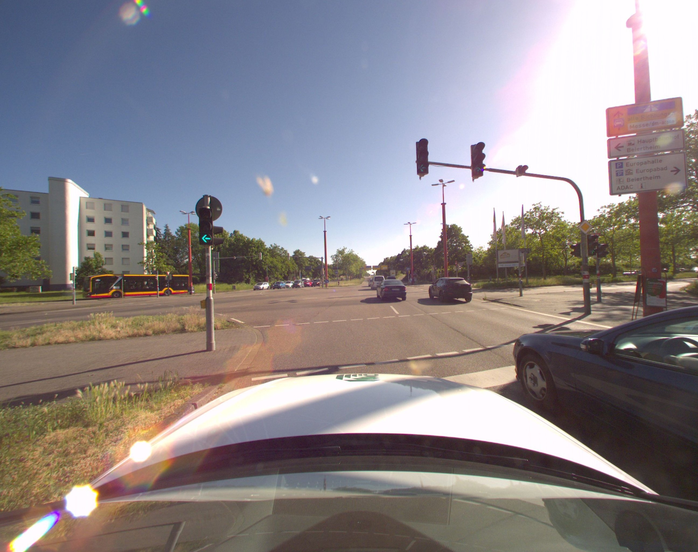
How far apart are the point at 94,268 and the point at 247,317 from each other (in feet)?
166

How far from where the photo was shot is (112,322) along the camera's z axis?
836cm

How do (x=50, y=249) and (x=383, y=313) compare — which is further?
(x=50, y=249)

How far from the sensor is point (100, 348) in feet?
21.1

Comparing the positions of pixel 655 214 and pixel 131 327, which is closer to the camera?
pixel 131 327

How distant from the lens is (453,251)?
215ft

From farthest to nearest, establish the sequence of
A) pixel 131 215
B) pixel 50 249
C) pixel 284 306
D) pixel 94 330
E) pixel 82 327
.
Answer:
pixel 131 215
pixel 50 249
pixel 284 306
pixel 82 327
pixel 94 330

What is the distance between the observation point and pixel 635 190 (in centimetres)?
857

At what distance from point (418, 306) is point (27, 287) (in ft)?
237

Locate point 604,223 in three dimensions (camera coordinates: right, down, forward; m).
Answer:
(38.60, -7.81, 40.27)

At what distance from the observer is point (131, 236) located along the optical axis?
183ft

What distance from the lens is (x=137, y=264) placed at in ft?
184

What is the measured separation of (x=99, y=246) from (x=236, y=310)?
60994 mm

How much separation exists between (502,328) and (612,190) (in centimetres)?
613

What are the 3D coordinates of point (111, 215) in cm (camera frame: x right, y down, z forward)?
(-5033, -1211, 5426)

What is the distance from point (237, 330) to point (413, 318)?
619 centimetres

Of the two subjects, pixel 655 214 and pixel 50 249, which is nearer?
pixel 655 214

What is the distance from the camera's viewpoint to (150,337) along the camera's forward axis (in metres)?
7.67

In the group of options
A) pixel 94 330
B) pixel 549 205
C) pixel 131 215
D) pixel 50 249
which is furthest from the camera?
pixel 131 215

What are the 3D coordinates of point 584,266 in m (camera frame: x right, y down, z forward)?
(56.65, -2.03, 64.18)

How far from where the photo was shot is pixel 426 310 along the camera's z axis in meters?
12.4

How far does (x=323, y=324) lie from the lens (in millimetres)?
9031

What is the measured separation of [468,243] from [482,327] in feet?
203
